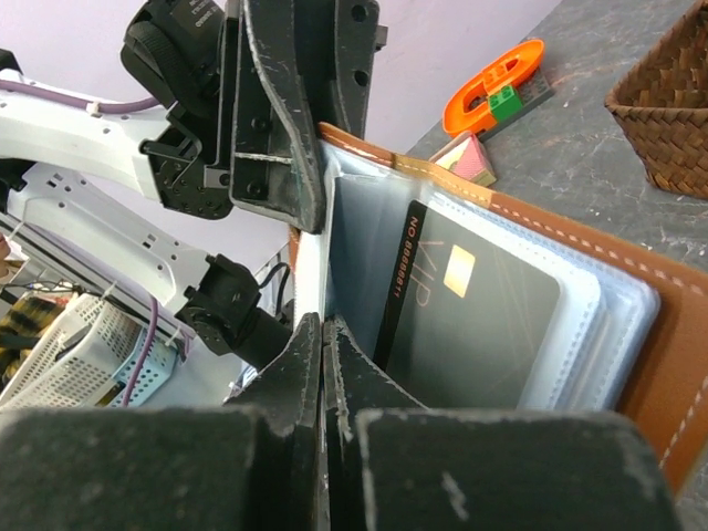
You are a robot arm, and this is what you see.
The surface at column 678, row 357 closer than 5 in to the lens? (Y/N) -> Y.
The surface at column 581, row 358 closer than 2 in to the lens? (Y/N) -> N.
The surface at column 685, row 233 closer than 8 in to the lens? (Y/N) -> N.
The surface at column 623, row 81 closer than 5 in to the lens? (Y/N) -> N.
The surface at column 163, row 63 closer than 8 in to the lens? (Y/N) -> N.
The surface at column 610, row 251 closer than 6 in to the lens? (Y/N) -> Y.
